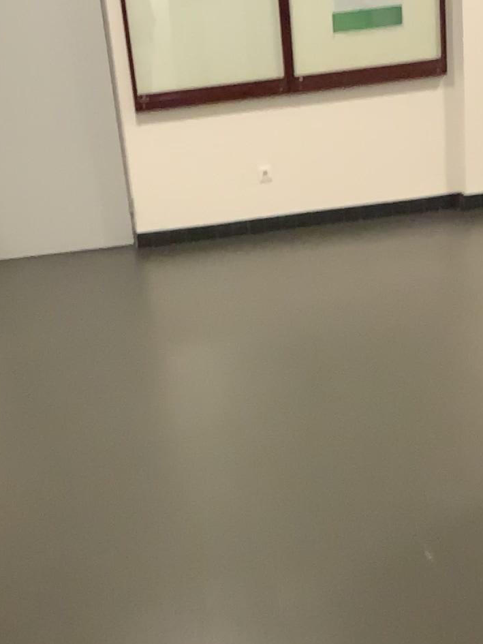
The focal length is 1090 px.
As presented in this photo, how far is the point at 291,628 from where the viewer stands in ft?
8.09

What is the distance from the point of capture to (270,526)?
2965 millimetres

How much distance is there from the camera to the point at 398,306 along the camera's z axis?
4839mm

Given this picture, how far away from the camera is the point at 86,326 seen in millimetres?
4979

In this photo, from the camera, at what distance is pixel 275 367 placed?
420 cm

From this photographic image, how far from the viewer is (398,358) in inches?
165

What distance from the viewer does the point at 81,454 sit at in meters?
3.58

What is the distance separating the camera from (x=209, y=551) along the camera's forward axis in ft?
9.38

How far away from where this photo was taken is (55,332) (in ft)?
16.3
